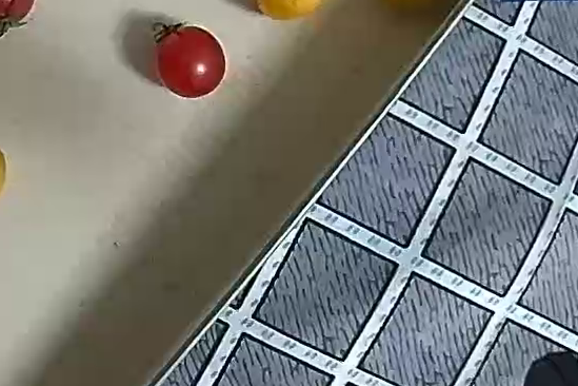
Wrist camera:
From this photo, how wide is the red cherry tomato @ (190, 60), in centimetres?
2.1 cm, roughly.
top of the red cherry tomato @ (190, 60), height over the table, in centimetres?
Its top is 2.1 cm up.
